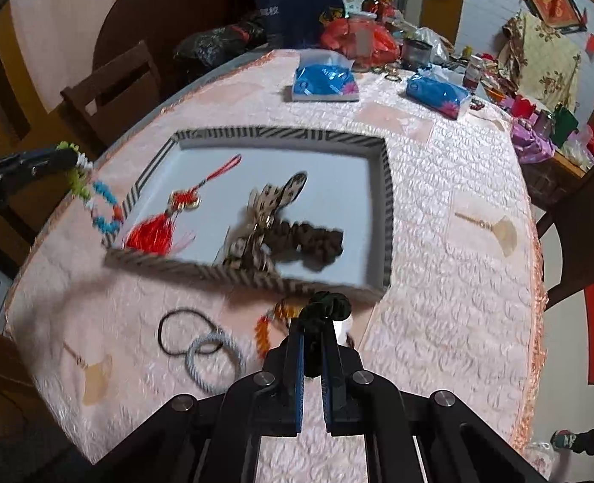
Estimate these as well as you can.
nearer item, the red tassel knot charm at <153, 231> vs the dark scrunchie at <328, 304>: the dark scrunchie
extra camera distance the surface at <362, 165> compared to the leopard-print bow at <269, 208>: 3.0 inches
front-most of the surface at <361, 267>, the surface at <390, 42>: the surface at <361, 267>
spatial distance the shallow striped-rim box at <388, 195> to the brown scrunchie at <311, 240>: 4.1 inches
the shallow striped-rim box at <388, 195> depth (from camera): 11.1 inches
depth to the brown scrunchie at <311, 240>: 10.2 inches
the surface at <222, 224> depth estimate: 11.9 inches
